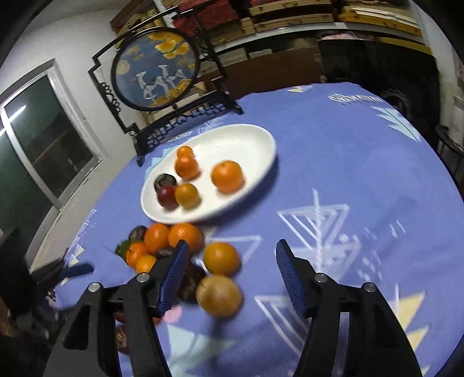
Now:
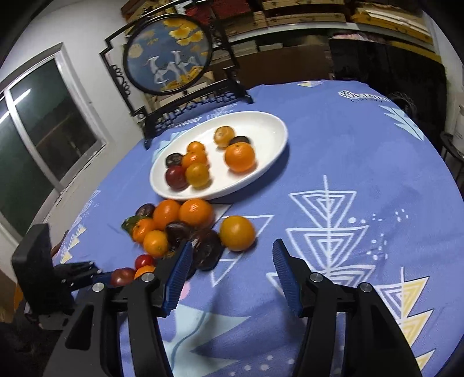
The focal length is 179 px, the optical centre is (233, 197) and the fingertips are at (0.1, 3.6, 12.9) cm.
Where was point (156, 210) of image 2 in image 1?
[146, 234]
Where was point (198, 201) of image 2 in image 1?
[185, 226]
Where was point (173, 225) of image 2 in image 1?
[162, 251]
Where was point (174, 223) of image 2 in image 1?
[163, 249]
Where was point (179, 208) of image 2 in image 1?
[168, 232]
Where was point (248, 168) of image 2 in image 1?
[235, 187]
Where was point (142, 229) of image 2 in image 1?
[134, 253]
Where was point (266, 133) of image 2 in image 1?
[254, 147]
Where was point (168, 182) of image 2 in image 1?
[158, 204]
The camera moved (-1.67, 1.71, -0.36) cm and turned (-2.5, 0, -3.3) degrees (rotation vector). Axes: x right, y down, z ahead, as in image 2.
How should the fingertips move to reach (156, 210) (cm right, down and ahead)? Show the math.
Match in image 1: (146, 234)
Lens distortion: too large to triangulate
Depth: about 22.9 cm
Right of the camera: about -10.5 cm
Down from the camera: about 1.8 cm
From the fingertips = (right, down, depth) - fingertips = (-10.5, 1.8, 22.9) - (0.1, 3.6, 12.9) = (-10.6, -1.8, 10.0) cm
Between the fingers? no
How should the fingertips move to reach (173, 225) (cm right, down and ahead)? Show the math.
Match in image 1: (162, 251)
Lens distortion: too large to triangulate
Depth: about 19.0 cm
Right of the camera: about -6.6 cm
Down from the camera: about 3.1 cm
From the fingertips = (right, down, depth) - fingertips = (-6.6, 3.1, 19.0) - (0.1, 3.6, 12.9) = (-6.7, -0.5, 6.1) cm
Between the fingers? no
